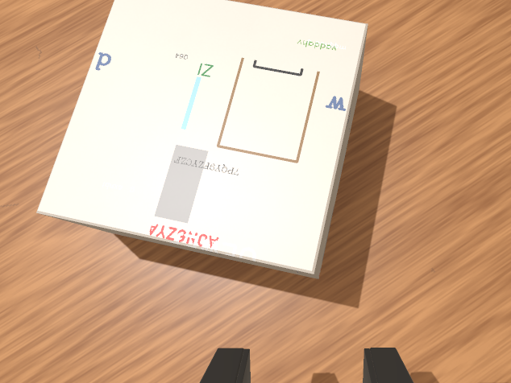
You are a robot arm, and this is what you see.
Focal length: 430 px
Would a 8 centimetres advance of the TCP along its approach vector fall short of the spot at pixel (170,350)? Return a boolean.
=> False
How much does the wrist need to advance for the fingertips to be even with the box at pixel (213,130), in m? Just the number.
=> 0.049
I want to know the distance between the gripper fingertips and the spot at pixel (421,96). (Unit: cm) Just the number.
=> 14.0
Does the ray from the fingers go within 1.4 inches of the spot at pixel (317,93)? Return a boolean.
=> False
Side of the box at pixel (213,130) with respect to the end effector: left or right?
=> left
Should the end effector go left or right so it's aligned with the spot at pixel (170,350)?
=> left
